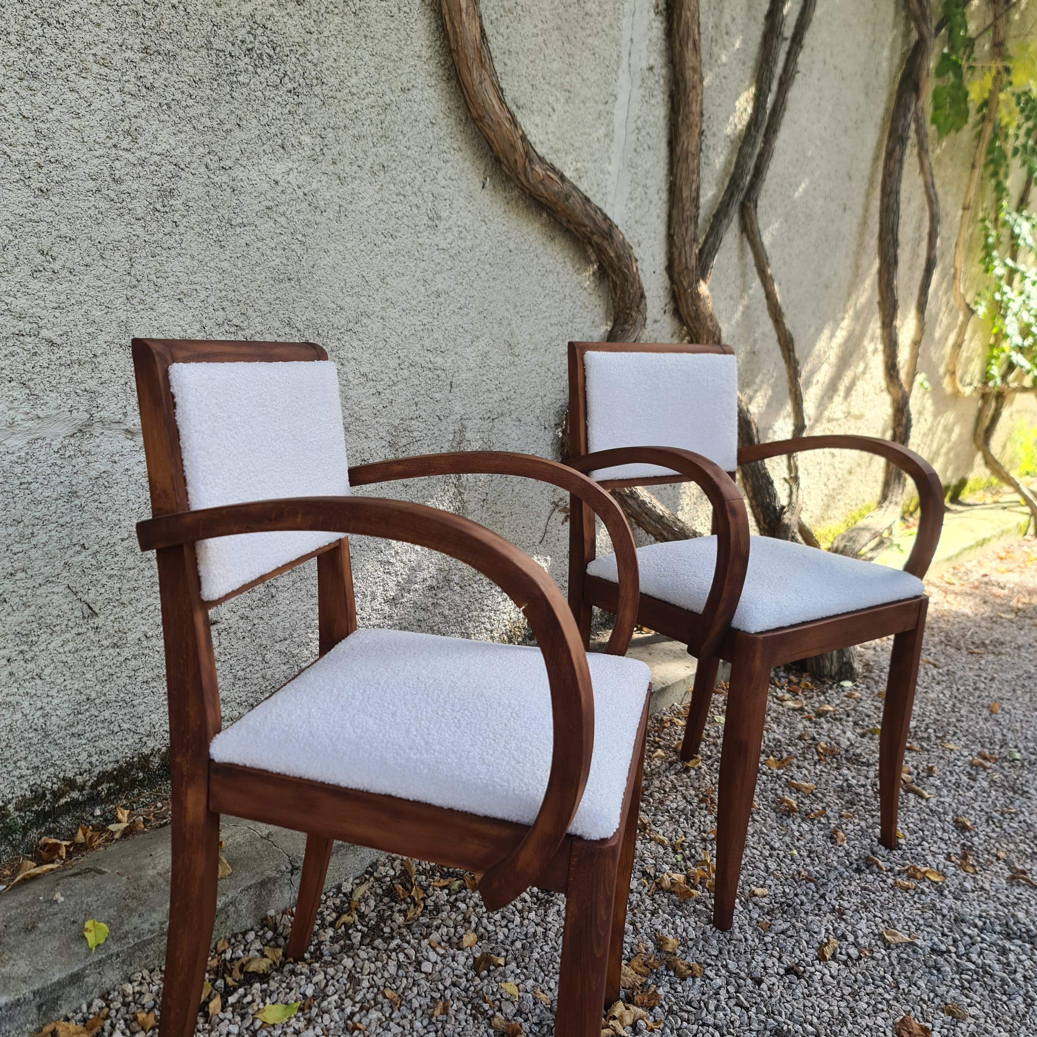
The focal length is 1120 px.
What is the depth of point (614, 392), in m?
1.931
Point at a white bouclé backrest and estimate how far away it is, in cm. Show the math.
Pixel: (258, 454)
Edge pixels: (246, 583), (267, 363)
Size in pixels = sqrt((267 - 246)**2 + (583 - 363)**2) = 221 px
Real size ~ 26.2 cm
Depth = focal length * real size / size in pixels = 1120 * 26.2 / 221 = 132.8 cm
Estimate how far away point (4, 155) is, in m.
1.525
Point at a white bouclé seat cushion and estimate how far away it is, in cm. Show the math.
Pixel: (440, 726)
Edge pixels: (222, 732), (636, 735)
Size in pixels = sqrt((636 - 222)**2 + (735 - 732)**2) = 414 px
Real size ~ 45.6 cm
Depth = focal length * real size / size in pixels = 1120 * 45.6 / 414 = 123.4 cm
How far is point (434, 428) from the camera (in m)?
2.185
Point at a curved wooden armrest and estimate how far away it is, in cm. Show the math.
Pixel: (504, 578)
Edge pixels: (296, 497), (588, 767)
Size in pixels = sqrt((588 - 296)**2 + (767 - 497)**2) = 398 px
Real size ~ 39.8 cm
Depth = focal length * real size / size in pixels = 1120 * 39.8 / 398 = 112.0 cm
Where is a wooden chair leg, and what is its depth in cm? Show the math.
Pixel: (738, 766)
Edge pixels: (722, 928), (753, 638)
Size in pixels = sqrt((753 - 722)**2 + (928 - 638)**2) = 292 px
Real size ~ 43.4 cm
Depth = focal length * real size / size in pixels = 1120 * 43.4 / 292 = 166.5 cm
